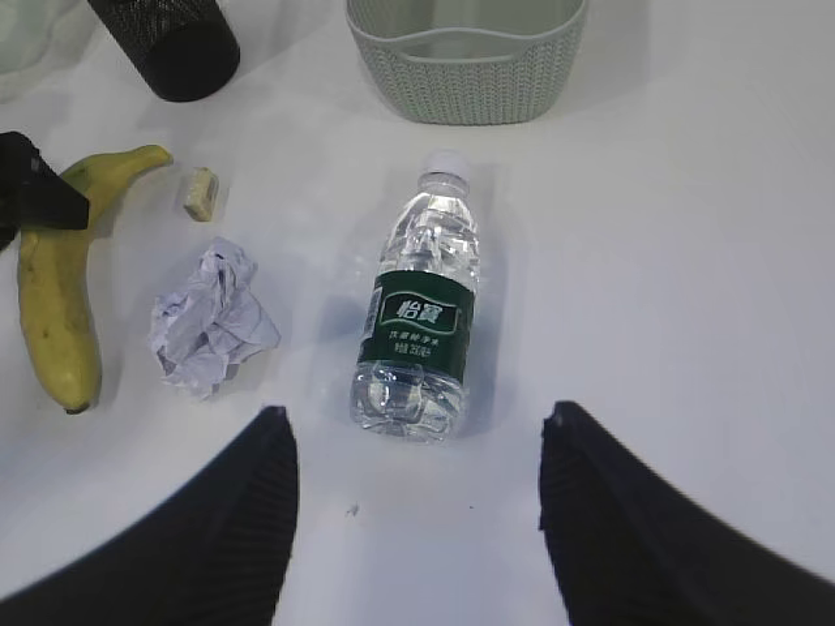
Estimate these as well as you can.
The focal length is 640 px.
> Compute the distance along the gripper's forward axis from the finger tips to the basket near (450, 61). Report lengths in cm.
30.9 centimetres from the fingertips.
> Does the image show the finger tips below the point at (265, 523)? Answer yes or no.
No.
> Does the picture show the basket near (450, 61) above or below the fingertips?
The basket near (450, 61) appears above the fingertips in the picture.
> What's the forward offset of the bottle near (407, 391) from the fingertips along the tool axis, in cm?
Looks like 17.9 centimetres.
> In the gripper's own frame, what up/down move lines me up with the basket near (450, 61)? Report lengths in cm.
You'd move 3.8 centimetres up.
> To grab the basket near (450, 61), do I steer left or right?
From what I can see, right.
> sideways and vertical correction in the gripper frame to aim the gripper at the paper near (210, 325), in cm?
Move 11.5 centimetres left and 10.2 centimetres down.
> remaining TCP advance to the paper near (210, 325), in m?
Roughly 0.237 metres ahead of the tips.
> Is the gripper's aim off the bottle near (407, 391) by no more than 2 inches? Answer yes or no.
No
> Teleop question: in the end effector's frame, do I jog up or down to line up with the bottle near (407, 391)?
Move the gripper down.
